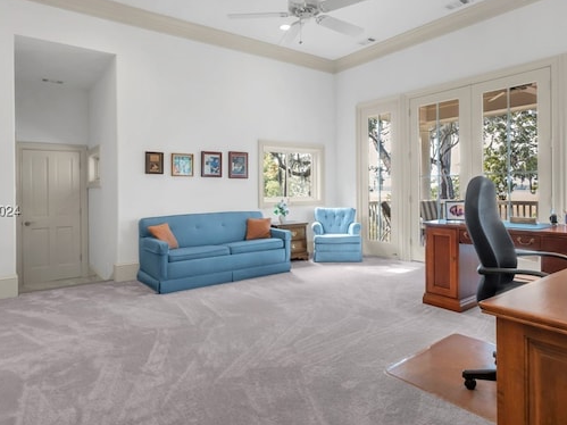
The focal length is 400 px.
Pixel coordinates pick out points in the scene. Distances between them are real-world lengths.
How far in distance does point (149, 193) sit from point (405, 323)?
3719mm

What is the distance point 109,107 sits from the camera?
214 inches

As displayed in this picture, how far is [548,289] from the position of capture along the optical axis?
4.06 feet

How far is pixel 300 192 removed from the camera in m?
7.18

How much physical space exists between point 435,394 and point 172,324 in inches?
86.4

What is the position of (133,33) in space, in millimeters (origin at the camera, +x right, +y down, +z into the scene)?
(-1950, -2333, 5280)

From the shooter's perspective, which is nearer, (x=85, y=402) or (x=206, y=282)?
(x=85, y=402)

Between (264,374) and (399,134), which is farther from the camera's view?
(399,134)

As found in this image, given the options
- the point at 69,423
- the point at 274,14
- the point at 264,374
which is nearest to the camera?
the point at 69,423

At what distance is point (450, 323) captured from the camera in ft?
10.8

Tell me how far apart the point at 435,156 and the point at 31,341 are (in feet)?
17.5

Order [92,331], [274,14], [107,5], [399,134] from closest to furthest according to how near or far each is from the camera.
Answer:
[92,331], [274,14], [107,5], [399,134]

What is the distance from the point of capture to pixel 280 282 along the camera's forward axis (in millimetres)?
4958

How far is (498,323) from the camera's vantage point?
1098 mm

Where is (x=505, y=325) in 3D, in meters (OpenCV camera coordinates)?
(0.62, 0.31, 1.09)

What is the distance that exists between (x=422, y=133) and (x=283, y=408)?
198 inches

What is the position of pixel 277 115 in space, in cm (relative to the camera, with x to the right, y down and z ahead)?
(-9, -162, 669)

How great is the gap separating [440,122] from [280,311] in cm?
385

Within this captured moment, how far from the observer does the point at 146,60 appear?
5.38 meters

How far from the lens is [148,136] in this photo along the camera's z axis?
17.7ft

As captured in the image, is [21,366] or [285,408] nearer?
[285,408]

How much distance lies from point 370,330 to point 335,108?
517cm

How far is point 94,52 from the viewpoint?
504 cm
